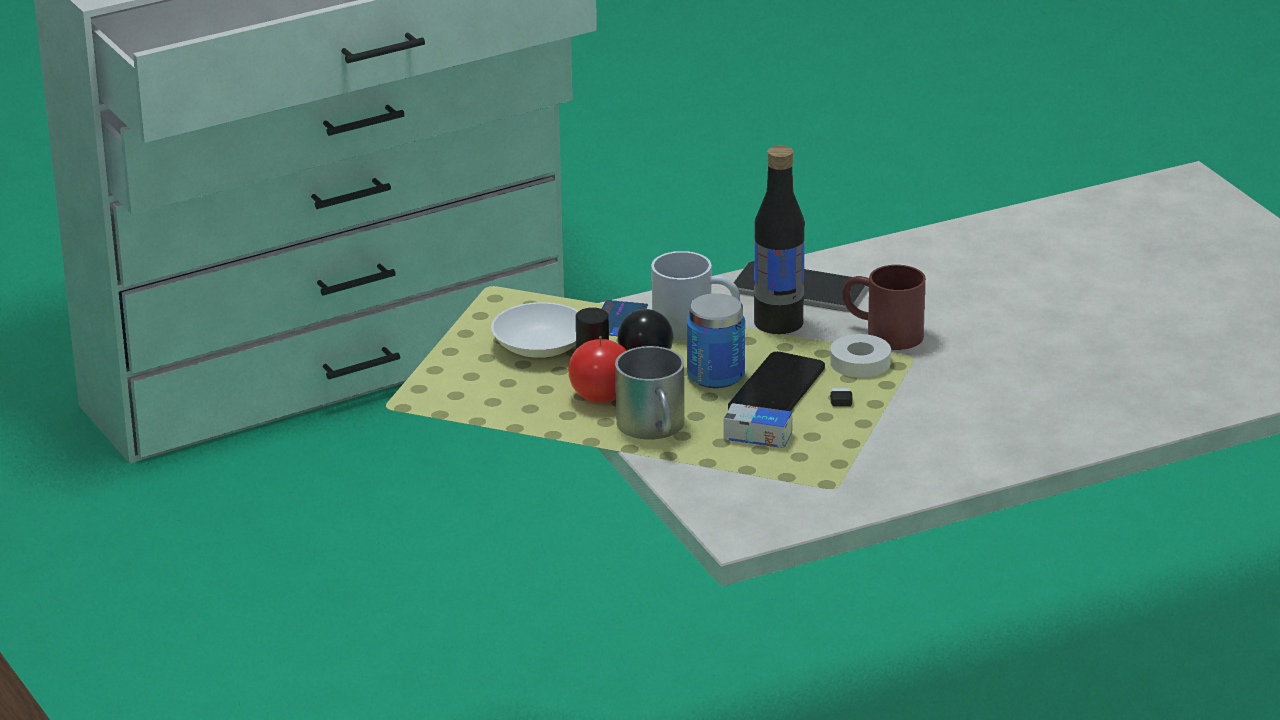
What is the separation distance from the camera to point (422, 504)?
15.946 ft

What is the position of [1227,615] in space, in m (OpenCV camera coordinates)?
(0.802, 0.349, 4.587)

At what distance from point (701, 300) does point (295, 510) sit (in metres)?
1.116

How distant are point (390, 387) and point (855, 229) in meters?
0.898

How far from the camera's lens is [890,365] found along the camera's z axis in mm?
3988

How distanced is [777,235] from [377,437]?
1.204 metres

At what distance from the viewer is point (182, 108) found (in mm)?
4581

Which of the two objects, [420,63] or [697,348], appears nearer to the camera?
[697,348]

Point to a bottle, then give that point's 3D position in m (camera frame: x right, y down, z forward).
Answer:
(779, 250), at (0.166, -0.130, 4.001)

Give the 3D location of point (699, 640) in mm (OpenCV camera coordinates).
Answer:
(81, 380, 4551)

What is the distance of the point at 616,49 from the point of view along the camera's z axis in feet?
20.439

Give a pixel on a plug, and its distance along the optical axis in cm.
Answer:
[841,397], 390.4 cm

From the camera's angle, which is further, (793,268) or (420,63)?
(420,63)

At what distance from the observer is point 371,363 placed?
505.9 centimetres

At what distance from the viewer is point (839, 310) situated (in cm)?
410.7

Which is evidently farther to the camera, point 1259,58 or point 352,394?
point 1259,58

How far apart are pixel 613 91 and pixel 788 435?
231.5 cm

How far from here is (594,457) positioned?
4968 millimetres

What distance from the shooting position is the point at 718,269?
17.961ft
